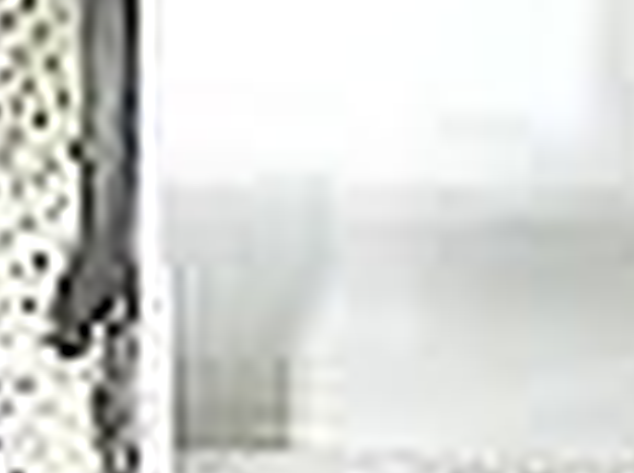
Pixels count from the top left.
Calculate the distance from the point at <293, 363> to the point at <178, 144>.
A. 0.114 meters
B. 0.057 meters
A

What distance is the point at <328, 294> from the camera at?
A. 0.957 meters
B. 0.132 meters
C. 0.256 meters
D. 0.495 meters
D

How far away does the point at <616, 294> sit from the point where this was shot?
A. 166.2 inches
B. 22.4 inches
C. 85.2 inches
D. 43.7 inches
B

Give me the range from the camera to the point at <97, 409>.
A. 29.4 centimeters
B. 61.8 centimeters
A

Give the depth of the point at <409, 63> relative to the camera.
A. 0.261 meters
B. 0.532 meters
B

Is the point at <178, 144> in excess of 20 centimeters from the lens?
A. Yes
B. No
A

